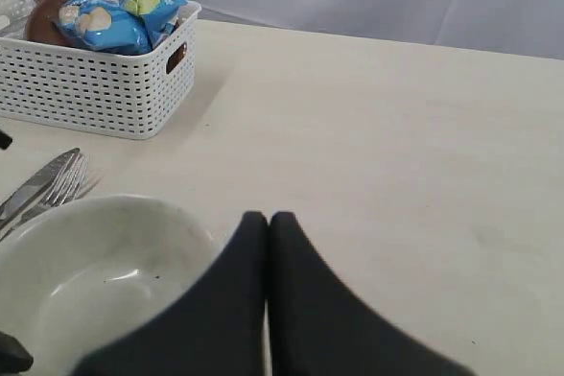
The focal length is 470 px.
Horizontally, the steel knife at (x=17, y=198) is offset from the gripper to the left.
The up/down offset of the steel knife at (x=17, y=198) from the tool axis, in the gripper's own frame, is 11.4 centimetres down.
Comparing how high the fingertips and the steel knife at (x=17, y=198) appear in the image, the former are lower.
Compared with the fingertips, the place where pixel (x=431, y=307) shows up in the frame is lower.
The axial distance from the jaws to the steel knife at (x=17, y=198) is 24.0 centimetres.
